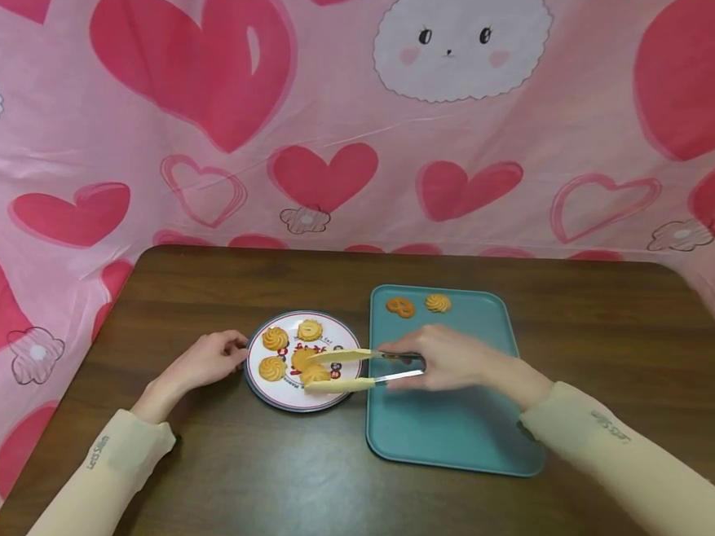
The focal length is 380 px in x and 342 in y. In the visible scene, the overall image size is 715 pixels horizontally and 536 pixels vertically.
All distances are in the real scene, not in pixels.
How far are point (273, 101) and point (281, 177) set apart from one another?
0.418ft

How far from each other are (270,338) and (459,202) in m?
0.386

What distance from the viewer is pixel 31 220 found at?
468mm

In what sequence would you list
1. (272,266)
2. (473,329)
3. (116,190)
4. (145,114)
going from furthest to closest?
(272,266), (473,329), (116,190), (145,114)

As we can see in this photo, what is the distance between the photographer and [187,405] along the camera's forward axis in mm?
512

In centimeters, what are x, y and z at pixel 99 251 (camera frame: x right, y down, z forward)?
(-43.1, -3.1, 58.2)

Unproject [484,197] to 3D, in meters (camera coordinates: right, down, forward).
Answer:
(0.198, -0.124, 0.632)

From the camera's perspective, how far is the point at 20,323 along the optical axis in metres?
0.424

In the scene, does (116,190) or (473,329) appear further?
(473,329)

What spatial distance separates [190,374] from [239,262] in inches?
12.51

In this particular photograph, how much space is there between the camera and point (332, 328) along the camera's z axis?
23.97 inches

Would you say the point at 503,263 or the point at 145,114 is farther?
the point at 503,263

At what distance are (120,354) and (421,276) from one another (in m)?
0.531

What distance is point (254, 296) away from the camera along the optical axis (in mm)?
644

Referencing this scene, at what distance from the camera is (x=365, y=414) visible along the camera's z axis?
1.744 ft

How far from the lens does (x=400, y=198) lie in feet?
2.026

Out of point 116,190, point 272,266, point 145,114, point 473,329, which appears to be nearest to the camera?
point 145,114

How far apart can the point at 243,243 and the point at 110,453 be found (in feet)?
1.487

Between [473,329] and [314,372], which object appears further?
[473,329]

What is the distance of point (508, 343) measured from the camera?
1.994 ft

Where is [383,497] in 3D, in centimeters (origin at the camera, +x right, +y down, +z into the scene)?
(3.1, 31.1, 46.8)

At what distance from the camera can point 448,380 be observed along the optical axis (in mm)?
453

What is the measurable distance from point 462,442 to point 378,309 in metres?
0.242
